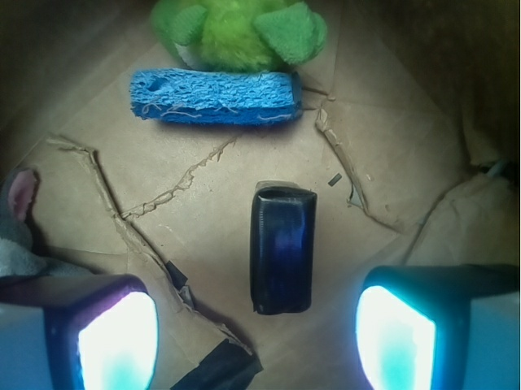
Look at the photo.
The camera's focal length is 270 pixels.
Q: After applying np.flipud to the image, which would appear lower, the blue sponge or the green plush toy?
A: the green plush toy
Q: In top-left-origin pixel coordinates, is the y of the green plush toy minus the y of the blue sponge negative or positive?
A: negative
